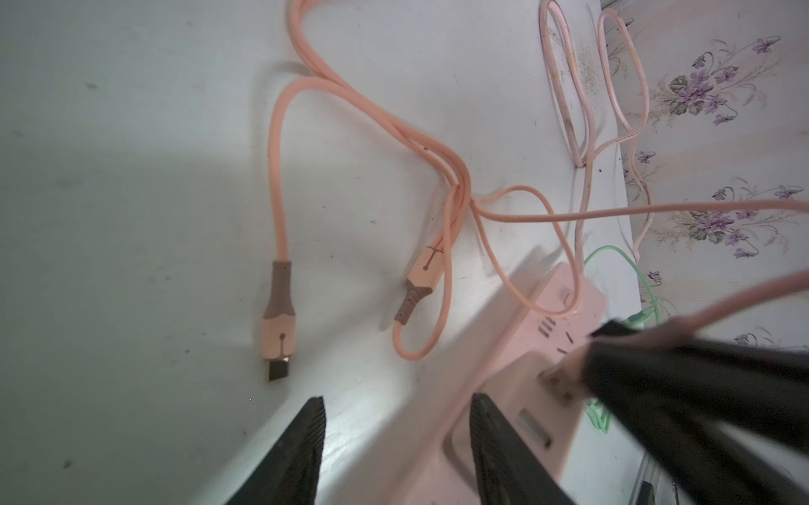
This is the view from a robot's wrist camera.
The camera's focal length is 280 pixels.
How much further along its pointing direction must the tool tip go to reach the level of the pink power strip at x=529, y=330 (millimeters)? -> 72 millimeters
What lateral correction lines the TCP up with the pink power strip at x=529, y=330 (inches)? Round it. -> right 3 inches
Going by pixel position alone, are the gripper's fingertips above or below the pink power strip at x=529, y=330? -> below
